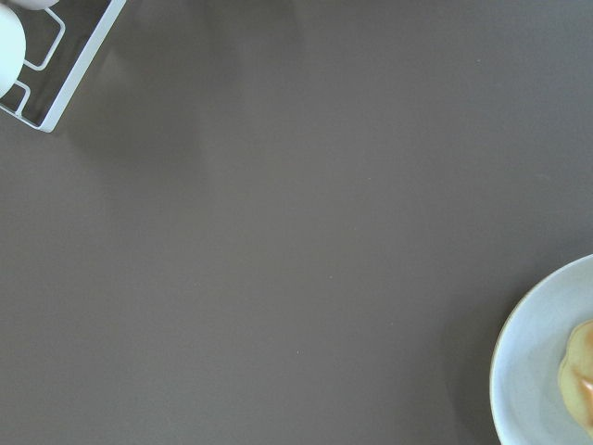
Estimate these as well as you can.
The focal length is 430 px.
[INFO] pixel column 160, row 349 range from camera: 34.8 centimetres
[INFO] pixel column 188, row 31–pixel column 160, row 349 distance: 25.7 centimetres
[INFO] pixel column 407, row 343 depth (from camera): 33.2 centimetres
